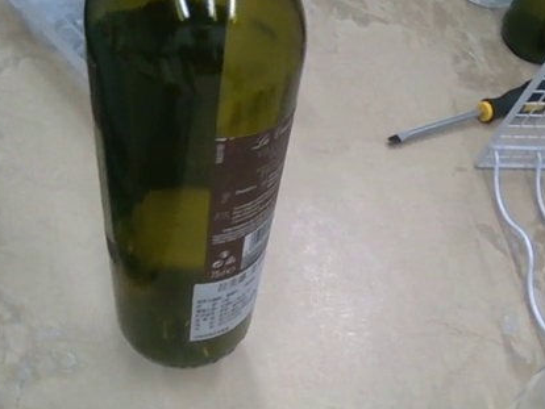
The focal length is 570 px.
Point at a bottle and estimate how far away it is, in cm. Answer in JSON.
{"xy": [196, 33], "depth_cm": 16.8}
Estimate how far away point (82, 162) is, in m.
0.398
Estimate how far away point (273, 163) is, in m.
0.216
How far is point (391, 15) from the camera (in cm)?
54.6
